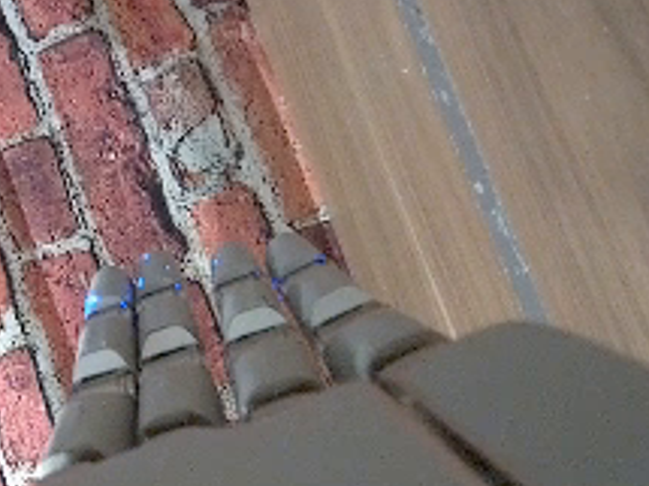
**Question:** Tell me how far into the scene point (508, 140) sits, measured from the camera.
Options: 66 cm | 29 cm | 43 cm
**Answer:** 29 cm

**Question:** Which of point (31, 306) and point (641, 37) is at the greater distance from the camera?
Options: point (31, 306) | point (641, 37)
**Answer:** point (31, 306)

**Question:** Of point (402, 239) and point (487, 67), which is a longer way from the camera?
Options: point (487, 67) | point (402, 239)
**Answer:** point (402, 239)

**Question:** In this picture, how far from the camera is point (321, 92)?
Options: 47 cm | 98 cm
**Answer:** 47 cm

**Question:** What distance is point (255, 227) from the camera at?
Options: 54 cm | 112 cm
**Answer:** 54 cm

